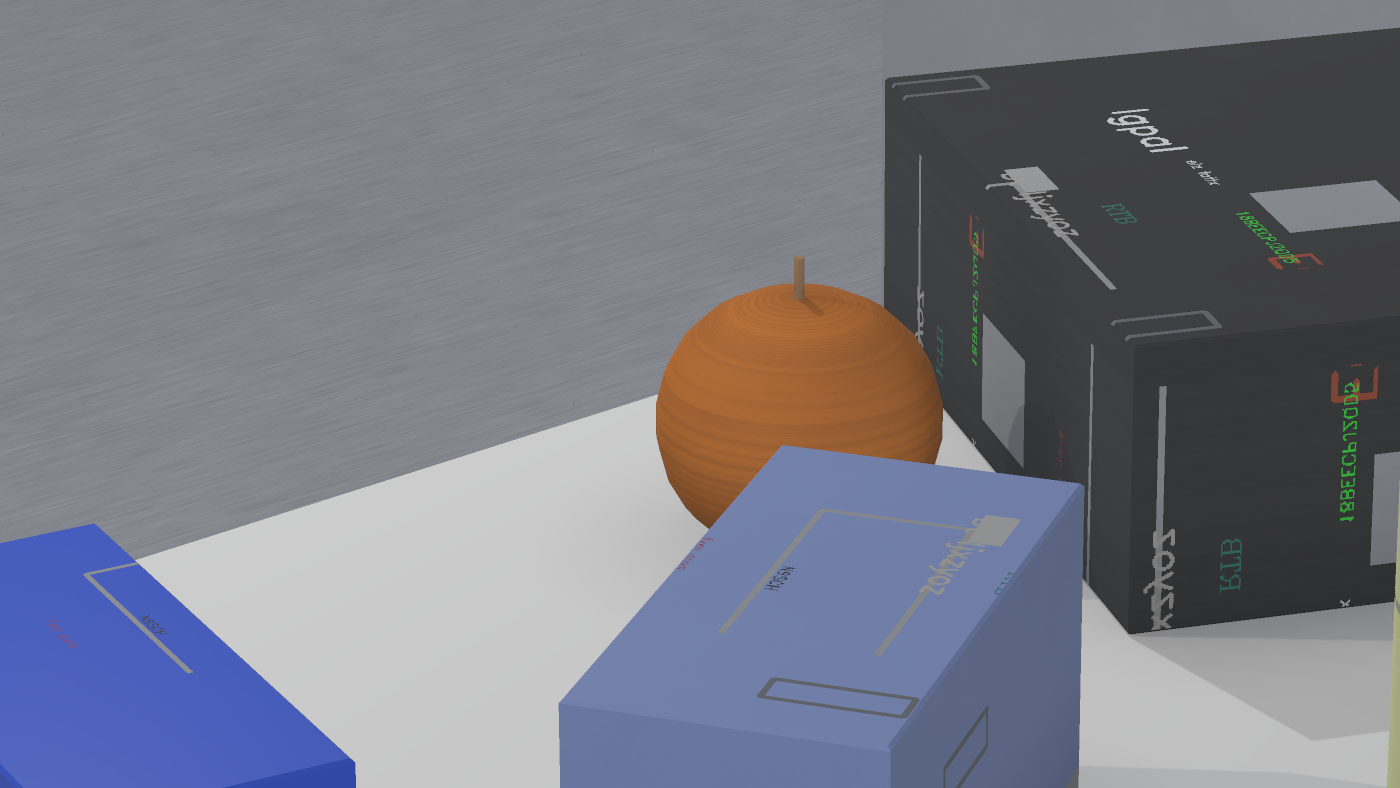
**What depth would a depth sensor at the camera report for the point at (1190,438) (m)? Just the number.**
1.31

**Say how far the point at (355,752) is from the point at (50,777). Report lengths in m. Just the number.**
0.19

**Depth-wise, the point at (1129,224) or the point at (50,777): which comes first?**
point at (50,777)

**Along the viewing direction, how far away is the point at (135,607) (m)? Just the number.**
1.17

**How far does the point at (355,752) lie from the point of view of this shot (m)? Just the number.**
1.27

